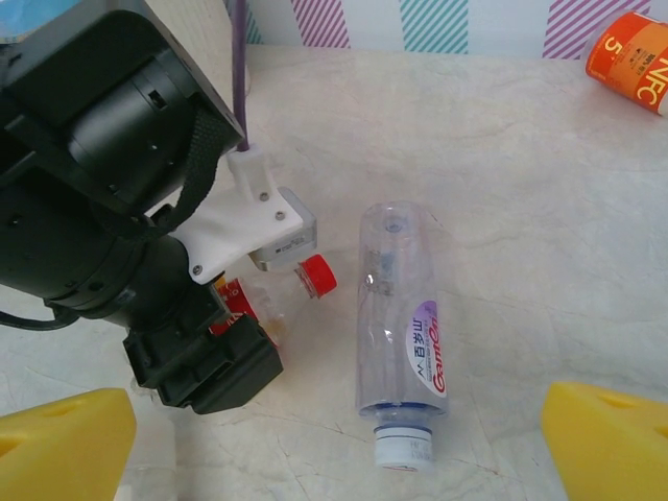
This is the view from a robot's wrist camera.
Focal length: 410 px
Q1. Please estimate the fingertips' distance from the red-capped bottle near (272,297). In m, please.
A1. The red-capped bottle near (272,297) lies roughly 0.266 metres from the fingertips.

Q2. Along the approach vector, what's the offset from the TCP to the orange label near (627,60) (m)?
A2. The remaining forward travel before the fingers are even with the orange label near (627,60) is 0.317 metres.

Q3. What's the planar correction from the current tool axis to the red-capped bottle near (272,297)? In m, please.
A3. The sideways and vertical offset from the gripper's axis to the red-capped bottle near (272,297) is 0.051 metres to the left and 0.119 metres down.

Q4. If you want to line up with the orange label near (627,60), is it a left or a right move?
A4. For alignment with the orange label near (627,60), the direction of travel is right.

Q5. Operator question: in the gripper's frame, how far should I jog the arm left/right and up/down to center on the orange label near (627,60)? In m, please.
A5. The sideways and vertical offset from the gripper's axis to the orange label near (627,60) is 0.252 metres to the right and 0.066 metres up.

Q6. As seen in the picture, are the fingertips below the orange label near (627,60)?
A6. Yes.

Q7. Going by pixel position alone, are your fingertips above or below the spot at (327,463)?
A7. In the photo, the fingertips are above the spot at (327,463).

